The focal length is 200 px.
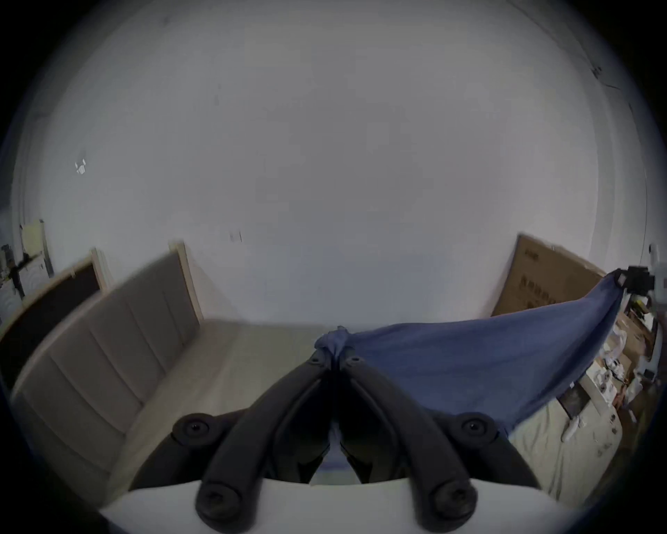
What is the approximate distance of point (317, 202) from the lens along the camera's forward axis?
2.115 ft

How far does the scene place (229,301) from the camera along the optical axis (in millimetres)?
797

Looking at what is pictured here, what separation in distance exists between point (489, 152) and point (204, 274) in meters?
1.316

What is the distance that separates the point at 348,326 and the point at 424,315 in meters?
0.359

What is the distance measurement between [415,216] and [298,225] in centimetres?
42.1

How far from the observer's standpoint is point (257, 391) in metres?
0.496

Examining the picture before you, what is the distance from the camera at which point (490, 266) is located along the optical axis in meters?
0.748

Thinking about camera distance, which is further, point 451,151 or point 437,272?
point 437,272

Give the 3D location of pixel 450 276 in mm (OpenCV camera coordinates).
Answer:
(505, 39, 764)

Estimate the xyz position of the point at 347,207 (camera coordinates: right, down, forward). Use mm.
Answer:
(48, -205, 653)

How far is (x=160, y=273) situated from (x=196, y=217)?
26.1 cm

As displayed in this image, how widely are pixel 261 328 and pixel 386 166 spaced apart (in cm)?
79.2

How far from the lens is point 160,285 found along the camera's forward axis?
0.542 metres

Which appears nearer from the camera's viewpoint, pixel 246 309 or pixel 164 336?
pixel 164 336

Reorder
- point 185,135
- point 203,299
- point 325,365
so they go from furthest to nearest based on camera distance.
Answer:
1. point 203,299
2. point 185,135
3. point 325,365

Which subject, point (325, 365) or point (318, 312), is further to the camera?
point (318, 312)

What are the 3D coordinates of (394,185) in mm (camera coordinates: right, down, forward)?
(207, -282, 622)

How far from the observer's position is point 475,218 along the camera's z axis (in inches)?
26.05

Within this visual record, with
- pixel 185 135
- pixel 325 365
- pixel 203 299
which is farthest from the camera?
pixel 203 299

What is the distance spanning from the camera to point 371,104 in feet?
1.667

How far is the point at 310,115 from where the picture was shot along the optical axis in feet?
1.721

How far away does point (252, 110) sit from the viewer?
0.503m

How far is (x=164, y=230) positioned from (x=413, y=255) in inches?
42.01
